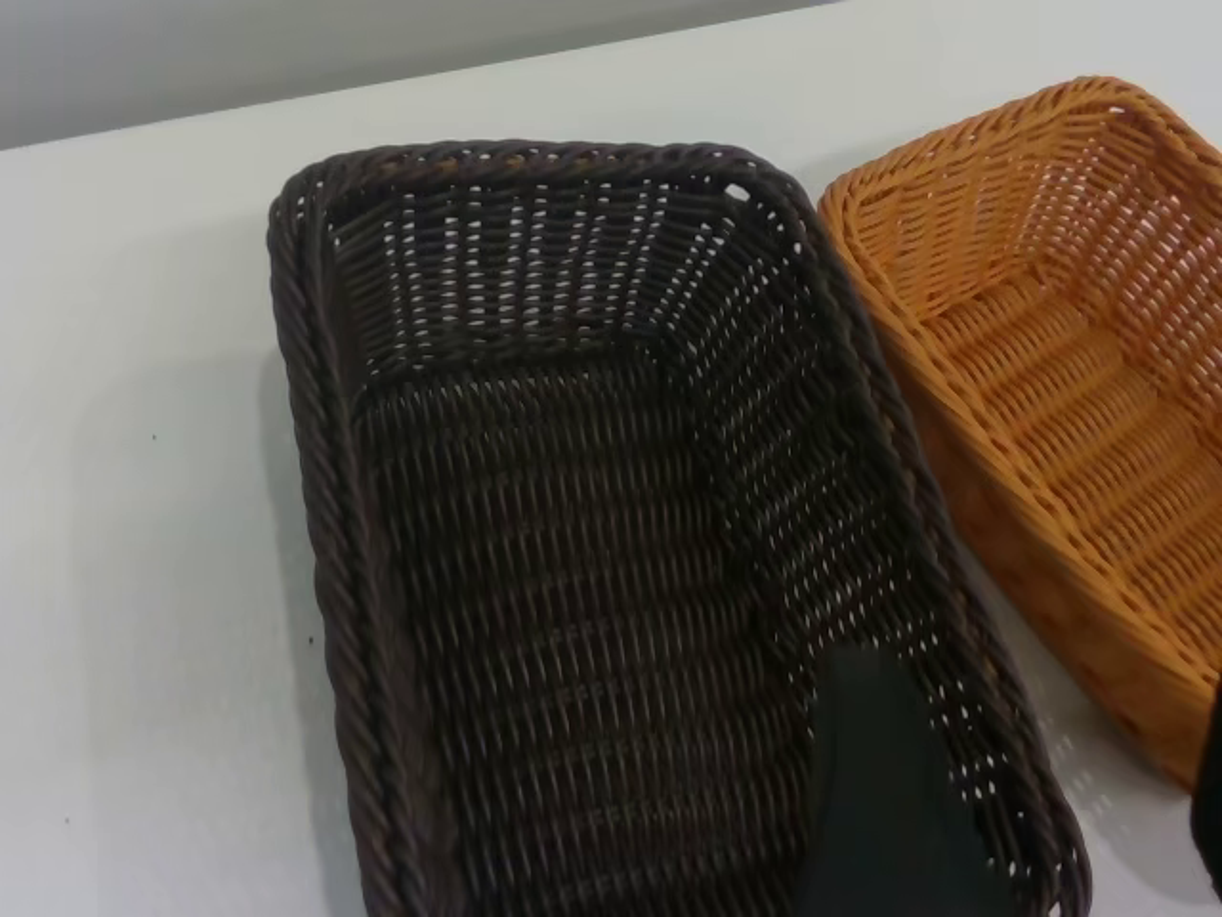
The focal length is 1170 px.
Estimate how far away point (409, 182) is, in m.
0.413
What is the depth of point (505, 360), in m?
0.494
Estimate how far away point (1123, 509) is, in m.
0.523
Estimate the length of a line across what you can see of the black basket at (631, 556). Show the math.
True size ≈ 20.7 cm
Edges: (317, 593), (941, 501)
Size in the image = sqrt((941 - 317)^2 + (593 - 501)^2) = 631 px
